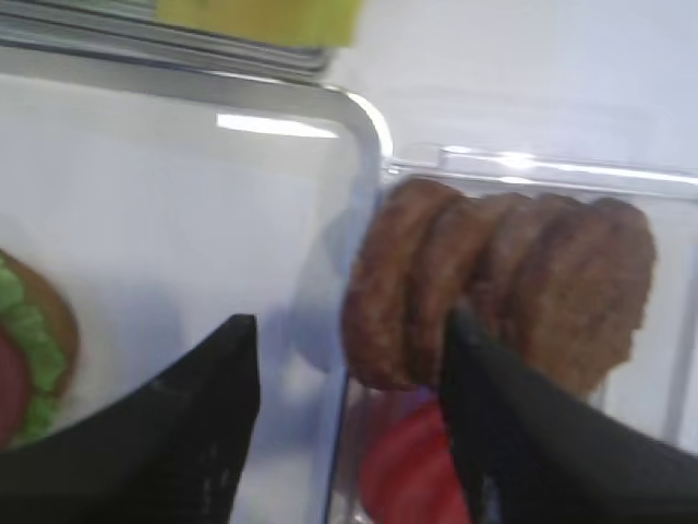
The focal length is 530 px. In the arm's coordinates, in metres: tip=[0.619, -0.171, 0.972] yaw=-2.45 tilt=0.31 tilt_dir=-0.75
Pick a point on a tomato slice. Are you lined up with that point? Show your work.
Tomato slice: pixel (398, 442)
Where the gripper would land: (356, 302)
Error right in the image ≈ 0.018 m
Error up in the image ≈ -0.062 m
Image right, in the arm's axes = (cos(yaw), sin(yaw)) = (cos(-2.45), sin(-2.45)) = (-0.770, -0.638)
Image up, in the arm's axes = (-sin(yaw), cos(yaw)) = (0.638, -0.770)
Move = error right × image right + error up × image up = 0.018 × (-0.770, -0.638) + (-0.062) × (0.638, -0.770) = (-0.053, 0.036) m
Goal = tip + move = (0.619, -0.171) + (-0.053, 0.036) = (0.566, -0.135) m
Distance to move = √((-0.053)² + 0.036²) = 0.064 m
Lined up (within 0.02 m)? 0.064 ≥ 0.02, so no
